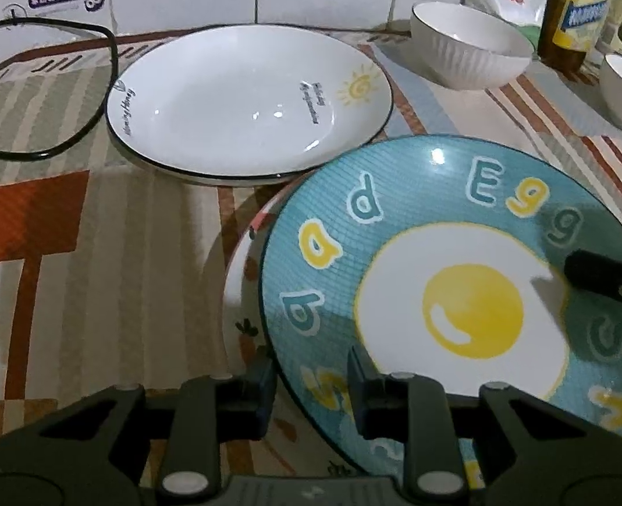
Depth estimate for the sun drawing located at column 360, row 85, please.
0.317 m

Report the point-to-point distance between the striped counter cover located at column 13, row 222 and the sun drawing located at column 360, row 85.
0.270 m

depth from camera for the striped counter cover located at column 13, row 222
0.238 m

I want to know how far point column 421, row 466 is from the camera.
0.063 m

Say the depth of point column 457, row 281.
0.202 m

closer one? point column 495, row 410 / point column 495, row 135
Point column 495, row 410

Note to self: check how much farther point column 278, row 165 is from the camera than point column 301, row 354.
0.114 m

How much distance separates the camera from point column 6, row 116?
0.301 m

